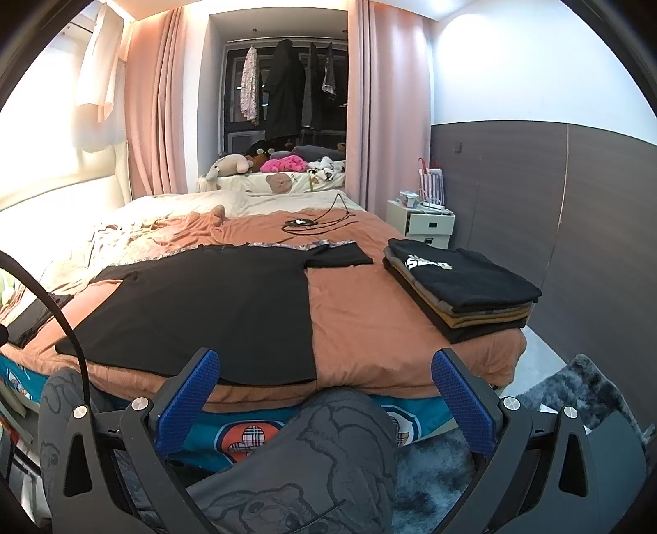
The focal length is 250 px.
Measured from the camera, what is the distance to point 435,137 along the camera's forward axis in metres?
1.769

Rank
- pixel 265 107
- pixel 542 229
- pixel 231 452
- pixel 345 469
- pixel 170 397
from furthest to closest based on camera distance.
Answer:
pixel 265 107
pixel 542 229
pixel 231 452
pixel 345 469
pixel 170 397

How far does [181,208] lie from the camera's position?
1.226 m

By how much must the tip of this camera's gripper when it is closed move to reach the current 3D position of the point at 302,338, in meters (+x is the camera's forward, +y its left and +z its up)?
(0.297, 0.042, -0.072)

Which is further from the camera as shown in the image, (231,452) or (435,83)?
(435,83)

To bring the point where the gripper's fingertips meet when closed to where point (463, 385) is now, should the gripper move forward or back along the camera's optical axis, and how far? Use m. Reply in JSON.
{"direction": "back", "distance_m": 0.047}

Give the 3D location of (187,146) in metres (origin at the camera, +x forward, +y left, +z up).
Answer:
(1.614, 1.100, 1.003)

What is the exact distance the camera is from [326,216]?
1.175 metres

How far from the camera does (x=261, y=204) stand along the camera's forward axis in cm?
151.2

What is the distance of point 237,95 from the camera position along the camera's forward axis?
7.321 feet

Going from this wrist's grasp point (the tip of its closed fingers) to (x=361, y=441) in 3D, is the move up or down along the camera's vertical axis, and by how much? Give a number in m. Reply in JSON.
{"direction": "down", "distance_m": 0.171}

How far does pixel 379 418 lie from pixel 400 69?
87.23 inches

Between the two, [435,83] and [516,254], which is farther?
[435,83]

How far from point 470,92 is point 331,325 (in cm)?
191.2

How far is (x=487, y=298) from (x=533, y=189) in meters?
1.106

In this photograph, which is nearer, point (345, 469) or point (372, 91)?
point (345, 469)

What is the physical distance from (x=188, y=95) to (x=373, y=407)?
225.4cm

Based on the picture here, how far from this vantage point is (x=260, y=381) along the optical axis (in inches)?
13.30

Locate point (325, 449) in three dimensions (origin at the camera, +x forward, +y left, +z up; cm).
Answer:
(24.4, 0.2, -20.0)

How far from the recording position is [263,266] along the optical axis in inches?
27.30

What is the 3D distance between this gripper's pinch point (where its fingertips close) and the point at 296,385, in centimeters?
26.0

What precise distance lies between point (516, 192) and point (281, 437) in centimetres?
154.9

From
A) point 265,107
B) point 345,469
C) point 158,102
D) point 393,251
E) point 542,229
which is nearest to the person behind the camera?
point 345,469

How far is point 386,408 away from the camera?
40.5 centimetres

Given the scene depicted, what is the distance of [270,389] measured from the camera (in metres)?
0.346

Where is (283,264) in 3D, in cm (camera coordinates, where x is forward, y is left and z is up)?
(69.9, 12.0, 2.6)

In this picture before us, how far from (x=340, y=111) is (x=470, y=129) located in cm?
148.7
